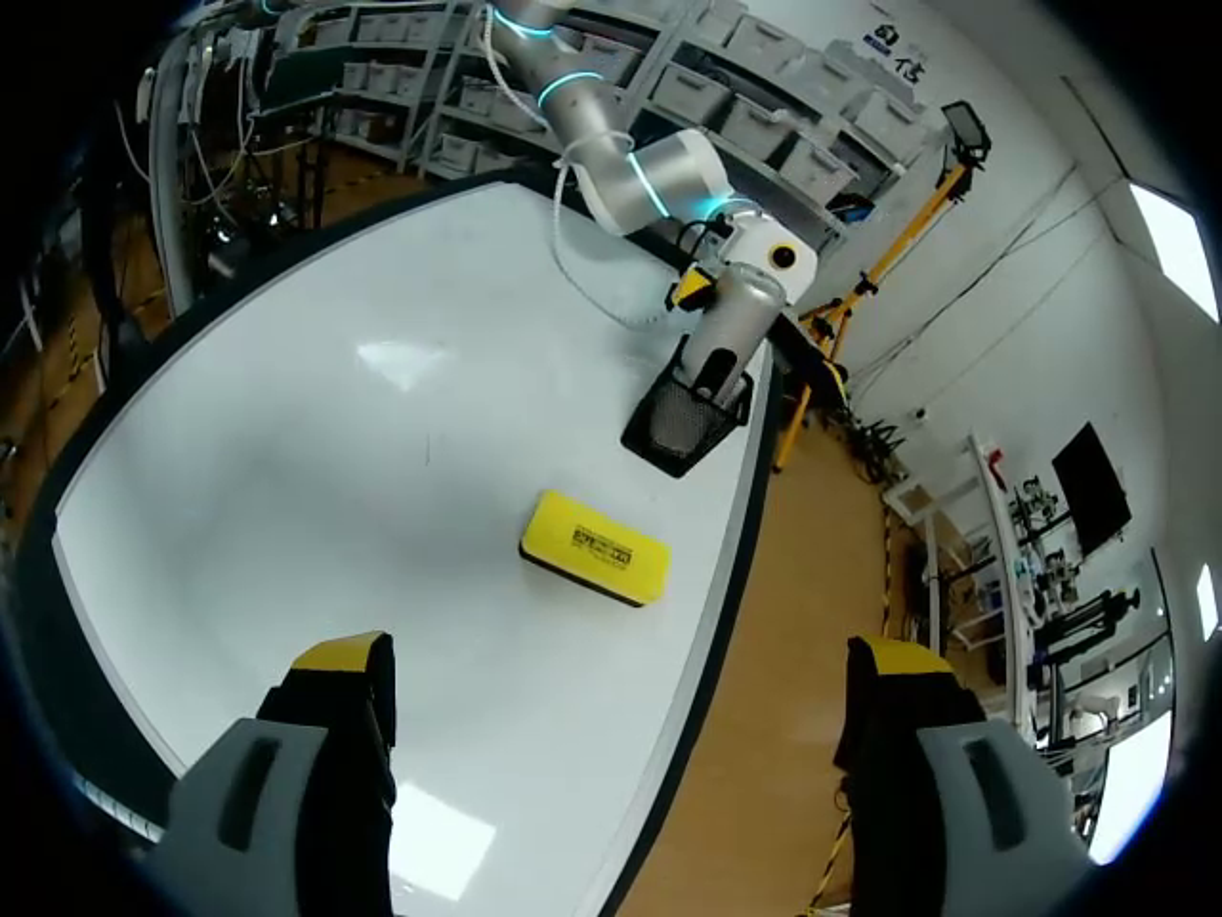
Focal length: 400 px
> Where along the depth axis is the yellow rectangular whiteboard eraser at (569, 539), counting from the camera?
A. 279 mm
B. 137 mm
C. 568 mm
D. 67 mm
A
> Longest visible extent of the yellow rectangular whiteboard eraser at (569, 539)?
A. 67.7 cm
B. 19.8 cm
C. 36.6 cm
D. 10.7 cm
D
